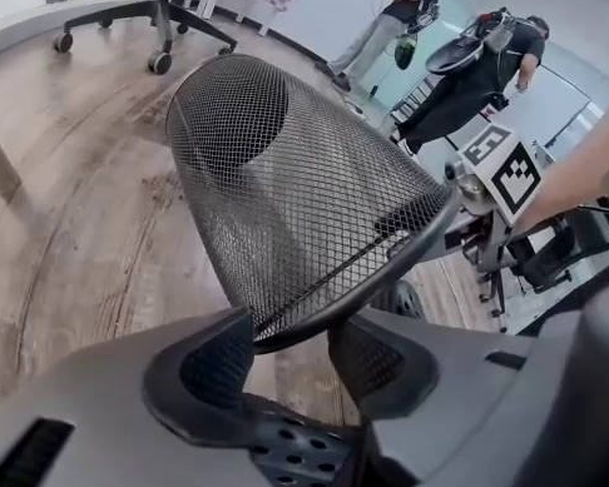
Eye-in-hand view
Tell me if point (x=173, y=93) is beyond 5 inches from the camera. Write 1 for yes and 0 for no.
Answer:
1
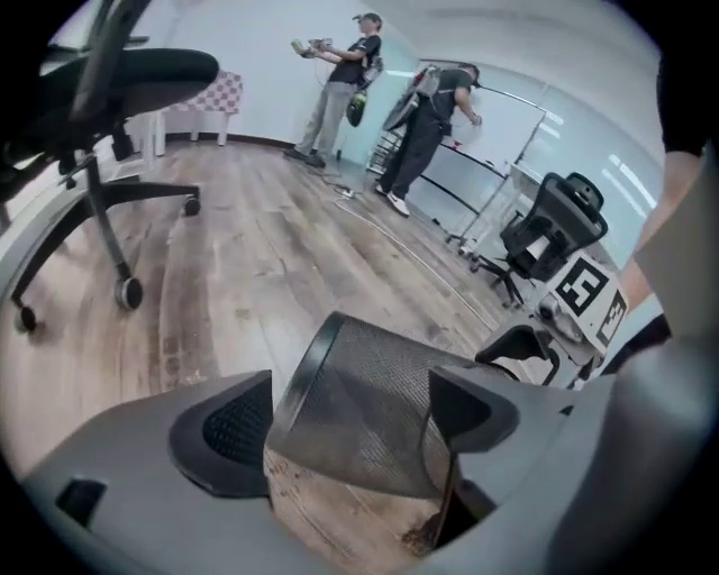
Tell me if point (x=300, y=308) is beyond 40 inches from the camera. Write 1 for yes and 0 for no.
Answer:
0
